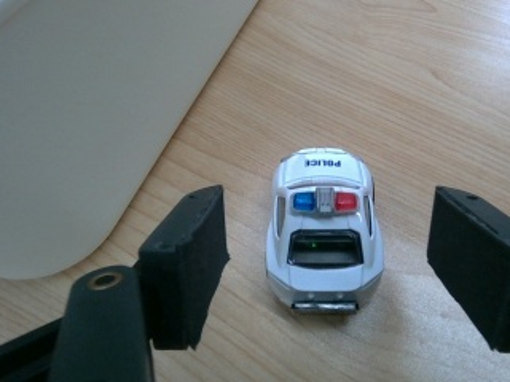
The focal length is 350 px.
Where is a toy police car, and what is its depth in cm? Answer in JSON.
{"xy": [324, 228], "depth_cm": 11.6}
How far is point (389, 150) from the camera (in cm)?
16.2
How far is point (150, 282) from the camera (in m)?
0.066
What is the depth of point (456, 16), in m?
0.203
